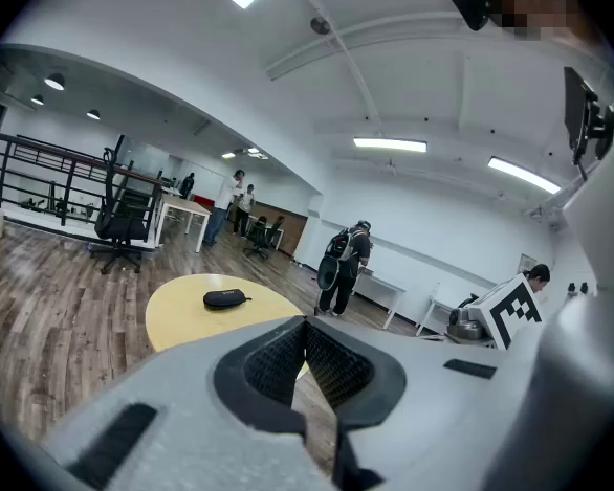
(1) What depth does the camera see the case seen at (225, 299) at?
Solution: Roughly 50.1 centimeters.
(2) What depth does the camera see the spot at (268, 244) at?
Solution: Roughly 376.6 centimeters.
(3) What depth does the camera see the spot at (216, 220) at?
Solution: Roughly 311.9 centimeters.
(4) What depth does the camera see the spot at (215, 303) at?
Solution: Roughly 47.1 centimeters.
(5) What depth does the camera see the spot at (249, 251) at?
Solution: Roughly 399.5 centimeters.
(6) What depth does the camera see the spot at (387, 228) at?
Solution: Roughly 352.4 centimeters.
